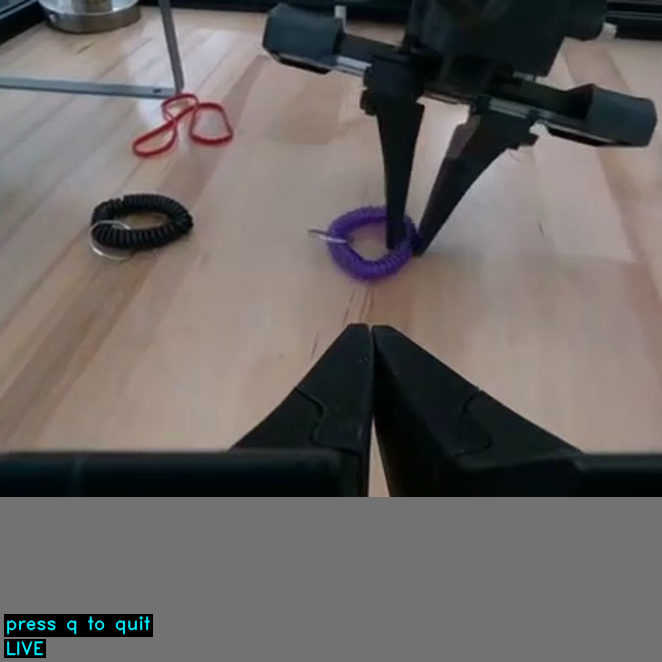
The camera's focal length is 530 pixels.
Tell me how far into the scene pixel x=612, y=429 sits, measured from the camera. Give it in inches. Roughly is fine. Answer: 8 in
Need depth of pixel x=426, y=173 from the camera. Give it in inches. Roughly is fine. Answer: 13 in
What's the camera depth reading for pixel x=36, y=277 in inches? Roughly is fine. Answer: 10 in
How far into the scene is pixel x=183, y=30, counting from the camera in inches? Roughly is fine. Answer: 21 in
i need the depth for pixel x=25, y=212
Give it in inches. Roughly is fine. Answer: 12 in
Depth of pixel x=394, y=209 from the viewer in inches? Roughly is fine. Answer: 11 in
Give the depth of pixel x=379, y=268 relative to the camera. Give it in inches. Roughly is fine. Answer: 10 in
